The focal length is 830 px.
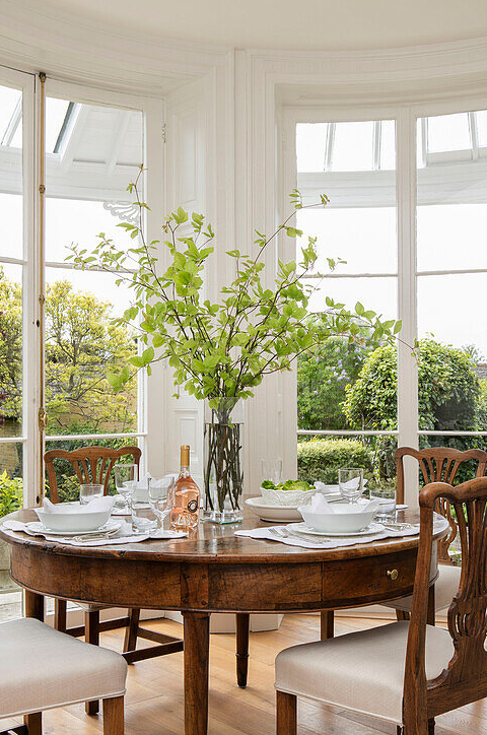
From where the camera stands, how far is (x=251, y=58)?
426cm

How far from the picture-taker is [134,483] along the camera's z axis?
2.80 m

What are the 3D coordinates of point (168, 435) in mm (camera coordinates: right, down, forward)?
(-402, 365, 4434)

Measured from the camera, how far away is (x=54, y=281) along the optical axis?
4087mm

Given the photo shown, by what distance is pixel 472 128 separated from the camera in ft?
14.7

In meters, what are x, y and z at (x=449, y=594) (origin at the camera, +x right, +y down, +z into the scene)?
(0.72, 0.80, 2.88)

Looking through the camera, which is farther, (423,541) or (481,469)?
(481,469)

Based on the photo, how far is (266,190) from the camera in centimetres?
422

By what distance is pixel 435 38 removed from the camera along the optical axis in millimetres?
4182

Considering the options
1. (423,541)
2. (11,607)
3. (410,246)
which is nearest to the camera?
(423,541)

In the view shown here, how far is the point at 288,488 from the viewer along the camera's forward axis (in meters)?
2.69

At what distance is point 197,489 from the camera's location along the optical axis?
2527 millimetres

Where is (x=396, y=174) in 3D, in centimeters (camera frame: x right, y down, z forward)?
(83, -105, 453)

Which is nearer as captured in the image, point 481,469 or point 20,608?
point 481,469

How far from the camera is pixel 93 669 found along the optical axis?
2.07 m

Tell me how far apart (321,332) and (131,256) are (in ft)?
6.73

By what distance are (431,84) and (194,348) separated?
8.60ft

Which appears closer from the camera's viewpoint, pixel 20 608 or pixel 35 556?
pixel 35 556

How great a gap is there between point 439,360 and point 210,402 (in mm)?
2315

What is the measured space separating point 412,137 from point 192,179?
4.01 feet

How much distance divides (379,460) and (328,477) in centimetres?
29

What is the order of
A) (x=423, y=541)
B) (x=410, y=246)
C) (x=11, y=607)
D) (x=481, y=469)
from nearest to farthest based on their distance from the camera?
1. (x=423, y=541)
2. (x=481, y=469)
3. (x=11, y=607)
4. (x=410, y=246)

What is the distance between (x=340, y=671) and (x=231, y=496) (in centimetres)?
67
